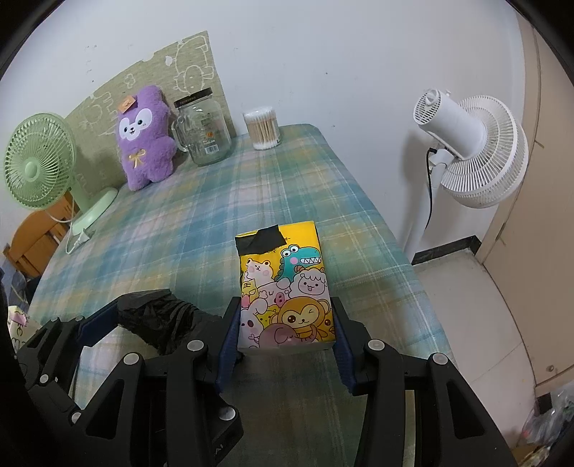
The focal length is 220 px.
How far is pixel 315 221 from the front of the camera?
0.213 m

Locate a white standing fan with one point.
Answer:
(466, 144)

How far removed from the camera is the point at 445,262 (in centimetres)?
92.7

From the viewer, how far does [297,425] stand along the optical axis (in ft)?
0.324

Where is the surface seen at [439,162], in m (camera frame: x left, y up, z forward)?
(-0.337, 0.185, 0.370)

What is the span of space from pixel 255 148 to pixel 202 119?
0.113m

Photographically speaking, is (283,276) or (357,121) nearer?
(283,276)

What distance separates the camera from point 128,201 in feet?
1.214

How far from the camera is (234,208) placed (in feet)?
0.840

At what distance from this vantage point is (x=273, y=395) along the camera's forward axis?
114 millimetres

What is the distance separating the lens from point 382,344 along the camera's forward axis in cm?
7.5

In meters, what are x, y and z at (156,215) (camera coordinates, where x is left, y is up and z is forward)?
(0.195, 0.048, 0.292)

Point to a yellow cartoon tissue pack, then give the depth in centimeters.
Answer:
(285, 287), 11.1 centimeters

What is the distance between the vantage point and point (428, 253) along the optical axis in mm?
915

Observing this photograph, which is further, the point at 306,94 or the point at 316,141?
the point at 306,94

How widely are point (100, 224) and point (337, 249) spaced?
0.465 metres

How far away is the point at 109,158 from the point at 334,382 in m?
0.663

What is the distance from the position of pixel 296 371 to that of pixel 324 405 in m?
0.029

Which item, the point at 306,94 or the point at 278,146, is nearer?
the point at 278,146
